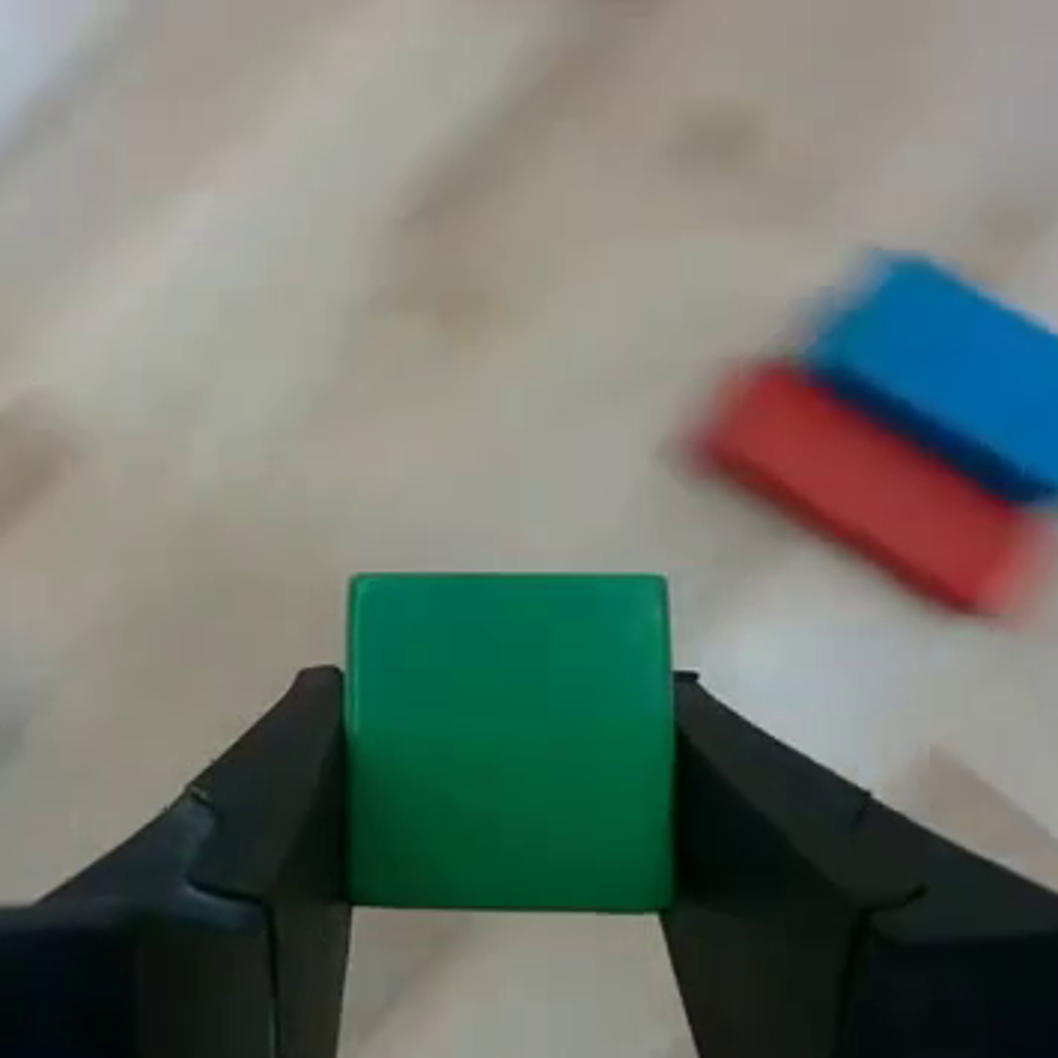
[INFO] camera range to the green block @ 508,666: 88 millimeters
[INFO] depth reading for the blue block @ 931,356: 199 millimeters
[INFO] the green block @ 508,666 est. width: 30 millimeters
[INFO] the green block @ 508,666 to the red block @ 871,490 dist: 151 millimeters
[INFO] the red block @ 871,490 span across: 25 millimeters
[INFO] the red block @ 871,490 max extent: 74 millimeters
